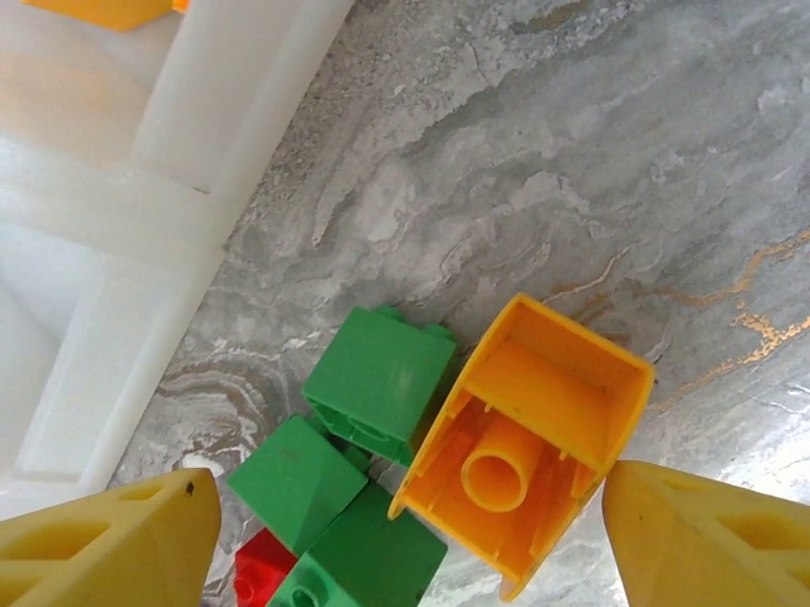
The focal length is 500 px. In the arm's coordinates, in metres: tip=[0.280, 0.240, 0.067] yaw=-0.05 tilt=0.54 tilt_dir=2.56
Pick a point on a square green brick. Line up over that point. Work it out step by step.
Square green brick: at (377, 386)
Spot straight below the gripper: (443, 456)
Gap right in the image: about -0.023 m
Gap up in the image: about 0.010 m
Image right, in the arm's axes = (cos(yaw), sin(yaw)) = (cos(-0.05), sin(-0.05)) = (0.999, -0.050)
Image up, in the arm's axes = (-sin(yaw), cos(yaw)) = (0.050, 0.999)
Move = gap right * image right + gap up * image up = -0.023 * (0.999, -0.050) + 0.010 * (0.050, 0.999) = (-0.022, 0.011) m
Target = tip + move = (0.280, 0.240) + (-0.022, 0.011) = (0.258, 0.251) m
Distance to move = sqrt((-0.022)^2 + 0.011^2) = 0.025 m
Lined up to begin with (within 0.02 m)? 0.025 >= 0.02, so no
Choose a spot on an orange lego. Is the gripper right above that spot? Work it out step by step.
Orange lego: at (538, 416)
Spot straight below the gripper: (443, 456)
Gap right in the image: about 0.020 m
Gap up in the image: about 0.014 m
Image right, in the arm's axes = (cos(yaw), sin(yaw)) = (cos(-0.05), sin(-0.05)) = (0.999, -0.050)
Image up, in the arm's axes = (-sin(yaw), cos(yaw)) = (0.050, 0.999)
Move = gap right * image right + gap up * image up = 0.020 * (0.999, -0.050) + 0.014 * (0.050, 0.999) = (0.021, 0.013) m
Target = tip + move = (0.280, 0.240) + (0.021, 0.013) = (0.301, 0.253) m
Distance to move = sqrt(0.021^2 + 0.013^2) = 0.025 m
Lined up (within 0.02 m)? 0.025 >= 0.02, so no
